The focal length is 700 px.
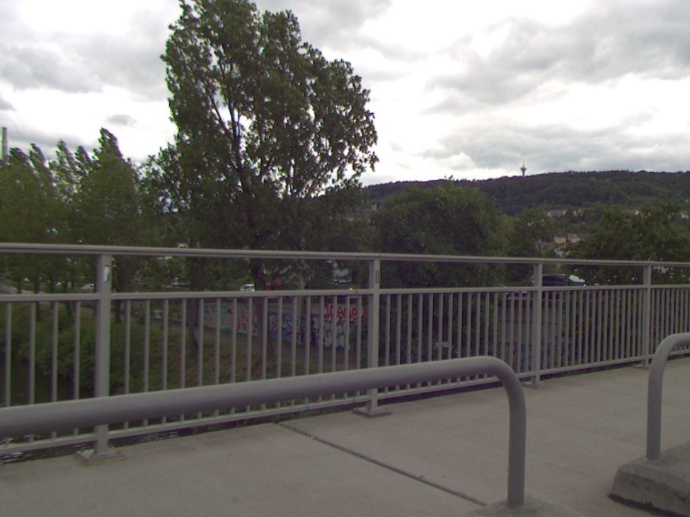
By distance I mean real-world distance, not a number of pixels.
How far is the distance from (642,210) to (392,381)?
14.3m

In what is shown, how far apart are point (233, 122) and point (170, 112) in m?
6.74

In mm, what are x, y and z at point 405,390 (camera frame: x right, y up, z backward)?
(2981, -6263, -34469)

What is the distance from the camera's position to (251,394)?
39390 mm

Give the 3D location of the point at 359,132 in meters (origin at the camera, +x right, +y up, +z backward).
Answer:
(1.10, 8.96, -51.95)

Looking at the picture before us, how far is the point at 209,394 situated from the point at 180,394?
13.9ft

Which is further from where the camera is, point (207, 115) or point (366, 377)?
point (207, 115)

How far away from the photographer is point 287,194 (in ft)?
145

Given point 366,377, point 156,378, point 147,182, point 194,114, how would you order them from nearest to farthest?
point 366,377 < point 194,114 < point 156,378 < point 147,182

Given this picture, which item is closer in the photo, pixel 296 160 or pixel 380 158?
pixel 296 160

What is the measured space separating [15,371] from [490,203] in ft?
119

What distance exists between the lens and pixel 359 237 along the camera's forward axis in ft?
156

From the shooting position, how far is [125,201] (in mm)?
64172

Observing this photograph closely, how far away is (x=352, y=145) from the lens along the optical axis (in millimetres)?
47108

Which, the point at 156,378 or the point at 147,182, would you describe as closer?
the point at 156,378

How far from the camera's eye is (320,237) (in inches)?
1920

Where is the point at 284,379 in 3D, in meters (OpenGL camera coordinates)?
(-3.94, -7.69, -46.71)

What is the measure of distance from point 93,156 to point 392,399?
170 ft

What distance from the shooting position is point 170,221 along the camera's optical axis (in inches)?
2267

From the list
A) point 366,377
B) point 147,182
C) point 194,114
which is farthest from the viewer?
point 147,182

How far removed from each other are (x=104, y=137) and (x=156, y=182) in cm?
2151

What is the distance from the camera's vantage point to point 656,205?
28.4 m

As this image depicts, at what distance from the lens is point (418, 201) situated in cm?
3592
